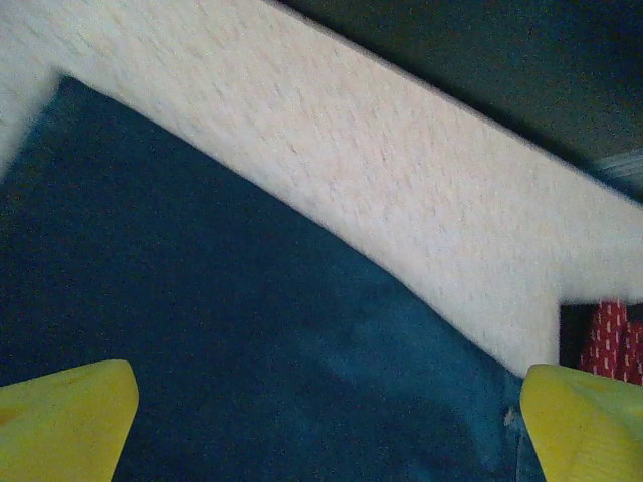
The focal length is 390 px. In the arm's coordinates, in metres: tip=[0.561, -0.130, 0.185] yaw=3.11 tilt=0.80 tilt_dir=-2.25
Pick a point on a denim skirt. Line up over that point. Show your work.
Denim skirt: pixel (231, 331)
Spot straight below the gripper: (184, 329)
Gap right in the image ≈ 0.029 m
Gap up in the image ≈ -0.002 m
Image right, in the arm's axes = (cos(yaw), sin(yaw)) = (cos(3.11), sin(3.11)) = (-1.000, 0.032)
Image up, in the arm's axes = (-sin(yaw), cos(yaw)) = (-0.032, -1.000)
Move = gap right × image right + gap up × image up = 0.029 × (-1.000, 0.032) + (-0.002) × (-0.032, -1.000) = (-0.029, 0.003) m
Target = tip + move = (0.561, -0.130) + (-0.029, 0.003) = (0.532, -0.127) m
Distance to move = √((-0.029)² + 0.003²) = 0.029 m
Lined up to begin with (within 0.02 m)? 0.029 ≥ 0.02, so no
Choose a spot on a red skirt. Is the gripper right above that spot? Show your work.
Red skirt: pixel (611, 336)
Spot straight below the gripper: (184, 329)
Gap right in the image ≈ 0.416 m
Gap up in the image ≈ -0.021 m
Image right, in the arm's axes = (cos(yaw), sin(yaw)) = (cos(3.11), sin(3.11)) = (-1.000, 0.032)
Image up, in the arm's axes = (-sin(yaw), cos(yaw)) = (-0.032, -1.000)
Move = gap right × image right + gap up × image up = 0.416 × (-1.000, 0.032) + (-0.021) × (-0.032, -1.000) = (-0.415, 0.034) m
Target = tip + move = (0.561, -0.130) + (-0.415, 0.034) = (0.146, -0.096) m
Distance to move = √((-0.415)² + 0.034²) = 0.416 m
Lined up (within 0.02 m)? 0.416 ≥ 0.02, so no
